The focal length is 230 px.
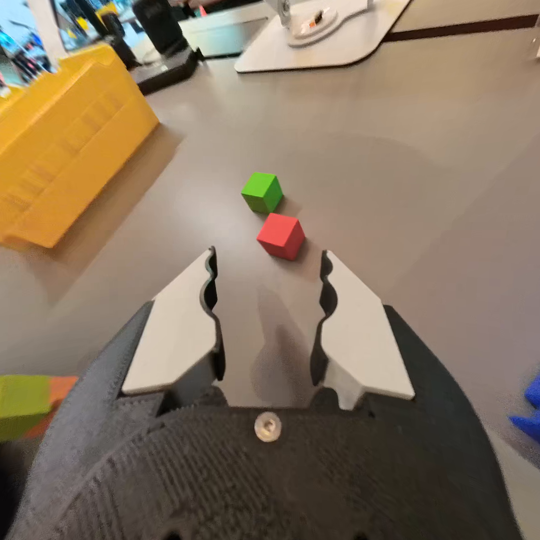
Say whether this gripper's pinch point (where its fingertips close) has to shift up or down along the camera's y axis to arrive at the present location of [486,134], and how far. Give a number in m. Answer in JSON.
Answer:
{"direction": "up", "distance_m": 0.088}

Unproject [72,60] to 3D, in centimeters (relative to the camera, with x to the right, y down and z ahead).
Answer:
(-32.7, -34.7, 37.5)

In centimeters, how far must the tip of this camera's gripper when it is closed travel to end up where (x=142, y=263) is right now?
17.0

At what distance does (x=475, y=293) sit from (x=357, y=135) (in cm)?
17.0

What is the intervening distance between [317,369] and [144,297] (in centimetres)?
20.5

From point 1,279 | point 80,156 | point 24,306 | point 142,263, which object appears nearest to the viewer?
point 142,263

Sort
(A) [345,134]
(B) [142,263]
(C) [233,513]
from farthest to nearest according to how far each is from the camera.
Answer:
(B) [142,263]
(A) [345,134]
(C) [233,513]

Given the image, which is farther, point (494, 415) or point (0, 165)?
point (0, 165)

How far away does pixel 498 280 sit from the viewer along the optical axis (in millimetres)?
131

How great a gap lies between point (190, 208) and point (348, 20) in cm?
33.0

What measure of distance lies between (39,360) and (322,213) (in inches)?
12.92

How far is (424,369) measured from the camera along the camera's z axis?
66 millimetres

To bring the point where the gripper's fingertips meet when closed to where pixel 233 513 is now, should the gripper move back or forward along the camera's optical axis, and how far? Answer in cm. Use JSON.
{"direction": "back", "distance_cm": 11.4}

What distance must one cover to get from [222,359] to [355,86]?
0.308 meters

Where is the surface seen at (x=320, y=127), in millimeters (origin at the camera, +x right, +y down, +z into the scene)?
(53, -152, 241)

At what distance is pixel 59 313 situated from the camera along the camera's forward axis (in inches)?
10.37

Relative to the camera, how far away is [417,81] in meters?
0.218

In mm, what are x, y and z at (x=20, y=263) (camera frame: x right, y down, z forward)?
(-383, -9, 347)

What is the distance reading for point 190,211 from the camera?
0.259 meters

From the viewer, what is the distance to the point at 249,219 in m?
0.221

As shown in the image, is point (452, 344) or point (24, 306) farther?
point (24, 306)

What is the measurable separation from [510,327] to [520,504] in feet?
0.250

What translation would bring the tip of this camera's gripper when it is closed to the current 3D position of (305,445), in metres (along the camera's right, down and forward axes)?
(0.007, 0.051, -0.106)

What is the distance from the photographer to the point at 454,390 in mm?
61

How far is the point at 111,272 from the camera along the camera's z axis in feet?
0.858

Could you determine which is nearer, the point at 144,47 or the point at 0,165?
the point at 0,165

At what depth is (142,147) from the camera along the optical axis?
1.219 feet
